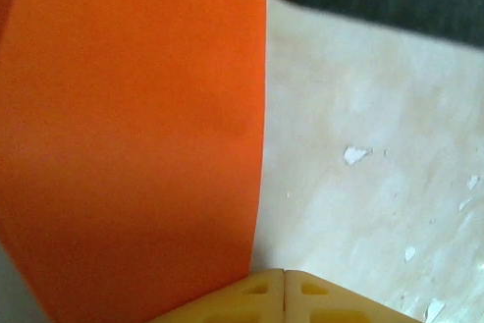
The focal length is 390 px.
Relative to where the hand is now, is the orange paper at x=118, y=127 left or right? left
